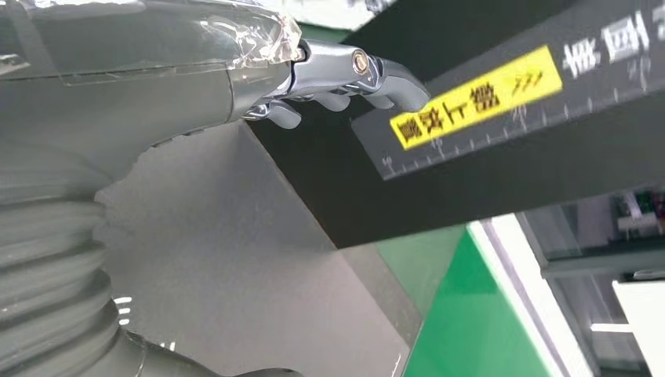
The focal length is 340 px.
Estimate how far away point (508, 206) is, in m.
0.185
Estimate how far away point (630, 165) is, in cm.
14.6
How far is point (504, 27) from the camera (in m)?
0.143
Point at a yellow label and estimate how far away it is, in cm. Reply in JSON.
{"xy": [522, 82], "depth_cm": 15.1}
